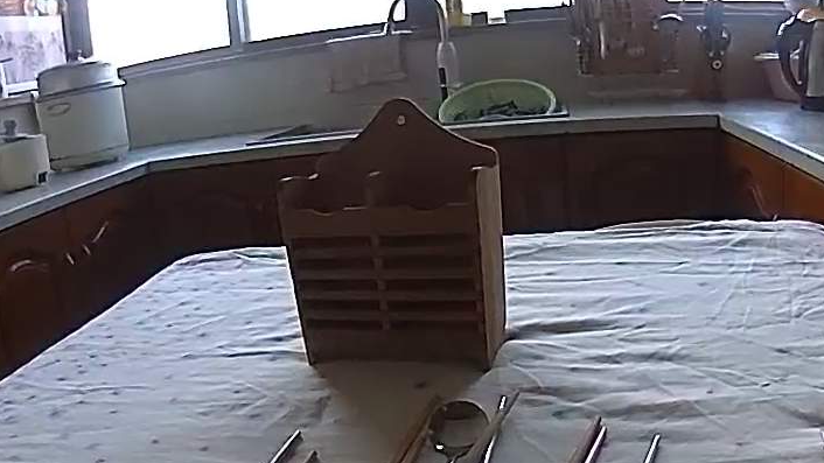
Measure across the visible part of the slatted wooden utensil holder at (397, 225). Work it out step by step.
Actual size ~ 18.9 cm
Edges: (385, 105), (395, 360)
Size in the image = sqrt((395 - 385)**2 + (360 - 105)**2) = 255 px
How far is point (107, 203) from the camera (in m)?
1.584
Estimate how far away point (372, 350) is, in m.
0.519
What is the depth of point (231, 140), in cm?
202.9
